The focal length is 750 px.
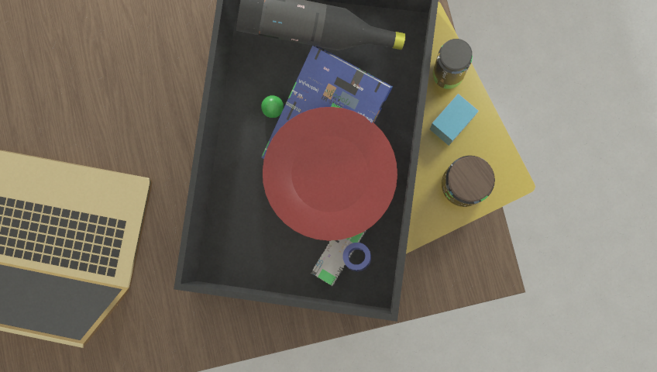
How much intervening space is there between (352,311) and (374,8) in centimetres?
59.3

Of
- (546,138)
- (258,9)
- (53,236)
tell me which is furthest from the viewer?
(546,138)

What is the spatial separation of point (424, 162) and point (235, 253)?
403 millimetres

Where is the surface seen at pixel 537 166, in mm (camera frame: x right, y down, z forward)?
(621, -59, 2240)

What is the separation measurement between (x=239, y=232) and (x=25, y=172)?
0.44 m

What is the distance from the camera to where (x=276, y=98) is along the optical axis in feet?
4.73

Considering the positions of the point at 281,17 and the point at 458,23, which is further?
the point at 458,23

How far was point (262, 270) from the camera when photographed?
57.14 inches

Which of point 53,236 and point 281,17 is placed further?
point 53,236

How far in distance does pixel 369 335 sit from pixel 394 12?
42.83 inches

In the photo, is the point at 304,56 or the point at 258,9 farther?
the point at 304,56

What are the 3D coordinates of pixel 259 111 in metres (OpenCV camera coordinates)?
(-0.134, -0.147, 1.477)

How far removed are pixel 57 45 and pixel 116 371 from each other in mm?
659

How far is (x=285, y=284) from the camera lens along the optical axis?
1446 mm

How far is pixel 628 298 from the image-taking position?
2191 mm

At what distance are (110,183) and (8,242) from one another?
0.758 ft

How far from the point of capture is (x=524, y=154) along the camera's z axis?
224.5 centimetres

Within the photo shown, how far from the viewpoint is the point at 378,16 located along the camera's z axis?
1.48 m

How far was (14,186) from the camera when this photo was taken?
4.883 feet

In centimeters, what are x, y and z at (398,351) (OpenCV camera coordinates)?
(20.7, 48.8, 222.2)

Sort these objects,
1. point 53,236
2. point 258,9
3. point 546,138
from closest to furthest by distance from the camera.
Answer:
point 258,9
point 53,236
point 546,138

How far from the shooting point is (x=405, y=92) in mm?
1461

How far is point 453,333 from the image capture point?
7.271ft
